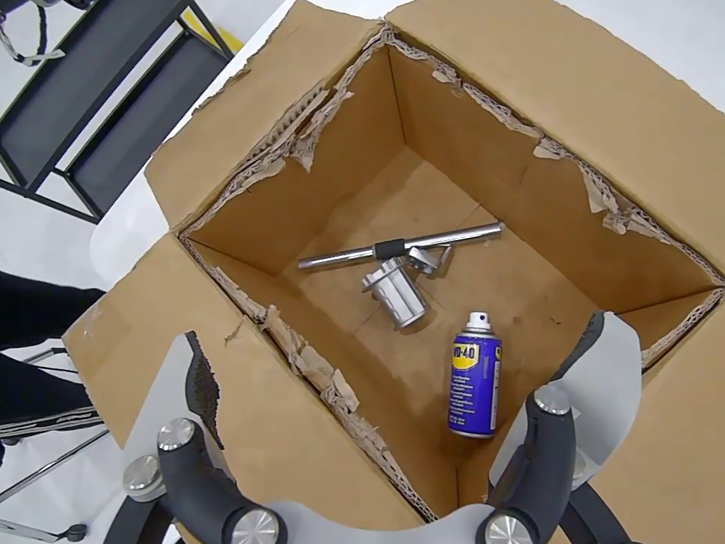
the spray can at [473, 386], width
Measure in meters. 0.04 m.
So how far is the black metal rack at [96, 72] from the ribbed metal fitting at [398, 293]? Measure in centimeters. 119 cm.
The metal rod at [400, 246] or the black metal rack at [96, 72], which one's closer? The metal rod.
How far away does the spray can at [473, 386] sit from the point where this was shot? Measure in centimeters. 31 cm.
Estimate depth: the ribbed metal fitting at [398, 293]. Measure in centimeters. 34 cm.
